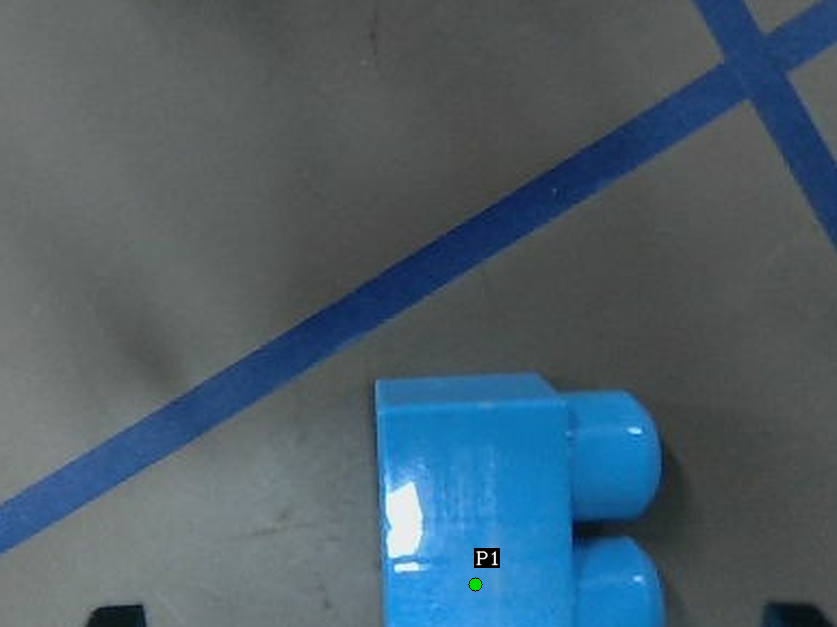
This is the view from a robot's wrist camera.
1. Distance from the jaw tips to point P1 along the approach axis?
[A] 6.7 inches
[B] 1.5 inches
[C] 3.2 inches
B
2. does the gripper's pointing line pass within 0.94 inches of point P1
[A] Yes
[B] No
A
